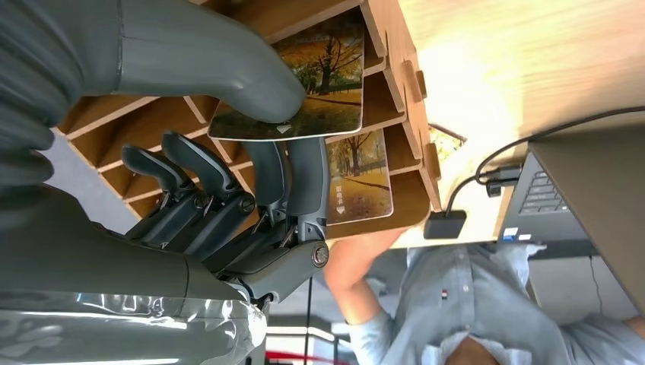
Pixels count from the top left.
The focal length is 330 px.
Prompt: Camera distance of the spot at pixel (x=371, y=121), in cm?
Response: The camera is 14.8 centimeters from the spot at pixel (x=371, y=121).

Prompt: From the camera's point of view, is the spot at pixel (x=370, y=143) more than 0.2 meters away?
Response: No.

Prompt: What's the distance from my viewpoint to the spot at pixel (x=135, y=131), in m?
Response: That's 0.195 meters.

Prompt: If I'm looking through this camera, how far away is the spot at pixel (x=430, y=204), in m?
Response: It's 0.163 meters away.

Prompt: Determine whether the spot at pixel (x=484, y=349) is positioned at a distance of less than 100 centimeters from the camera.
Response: Yes.

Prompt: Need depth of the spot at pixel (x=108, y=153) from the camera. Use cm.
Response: I'd estimate 19.7 centimeters.

